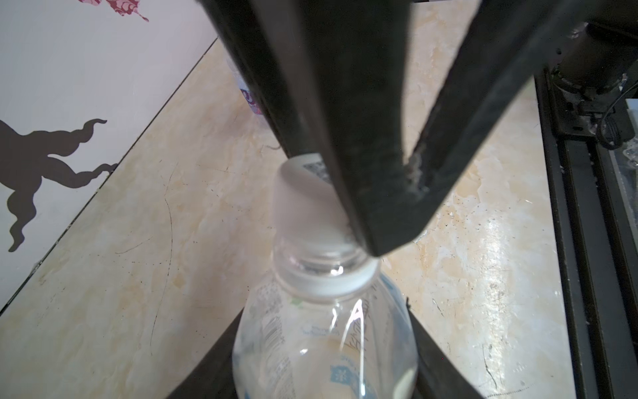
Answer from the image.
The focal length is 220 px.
[INFO] point-to-point distance point <81, 156>–point <89, 154> (mm): 13
[INFO] measured distance point <64, 155> to point <583, 213> (mm): 785
[INFO] point <583, 213> observed depth (mm): 243
[INFO] line length point <126, 63> to point <128, 144> (mm): 159
[INFO] viewer distance to point <64, 155> (mm): 412
